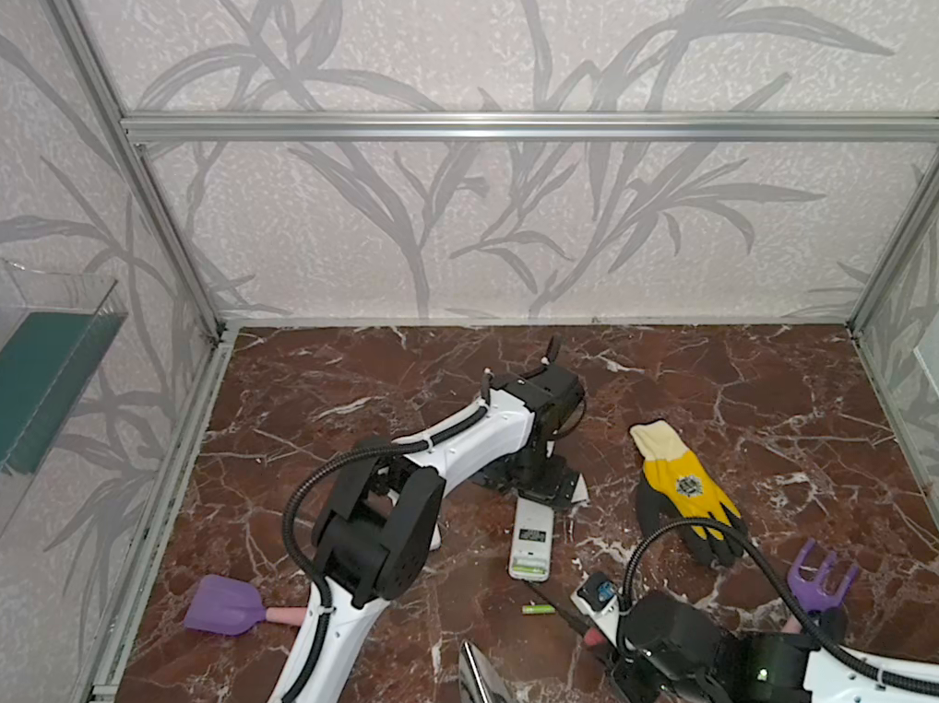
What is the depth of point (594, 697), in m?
0.84
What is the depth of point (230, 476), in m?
1.05
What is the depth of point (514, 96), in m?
0.97
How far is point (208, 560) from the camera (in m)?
0.96
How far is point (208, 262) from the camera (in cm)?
117.8
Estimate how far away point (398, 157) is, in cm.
103.7
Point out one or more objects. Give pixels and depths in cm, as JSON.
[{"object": "purple toy shovel pink handle", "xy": [215, 591], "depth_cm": 91.6}]
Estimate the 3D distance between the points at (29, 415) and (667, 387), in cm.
89.0
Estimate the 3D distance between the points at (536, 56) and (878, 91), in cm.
49.0
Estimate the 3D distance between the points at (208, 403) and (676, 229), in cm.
84.6
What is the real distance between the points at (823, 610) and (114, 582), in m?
0.98
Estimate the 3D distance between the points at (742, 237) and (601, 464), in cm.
46.4
